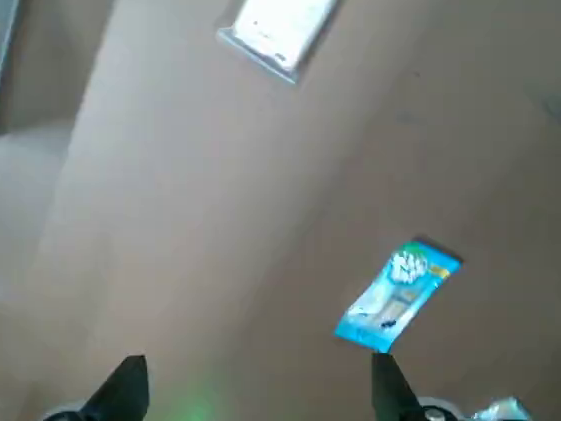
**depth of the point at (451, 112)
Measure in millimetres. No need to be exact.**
around 435 mm

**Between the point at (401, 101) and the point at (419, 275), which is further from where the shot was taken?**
the point at (419, 275)

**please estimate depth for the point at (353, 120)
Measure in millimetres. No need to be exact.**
around 443 mm

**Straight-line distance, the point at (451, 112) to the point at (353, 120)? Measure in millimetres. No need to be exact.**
around 110 mm

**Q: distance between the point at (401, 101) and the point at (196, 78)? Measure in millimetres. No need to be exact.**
around 229 mm

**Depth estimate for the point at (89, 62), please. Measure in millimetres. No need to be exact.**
around 434 mm

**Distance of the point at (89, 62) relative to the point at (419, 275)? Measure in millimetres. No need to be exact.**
around 470 mm

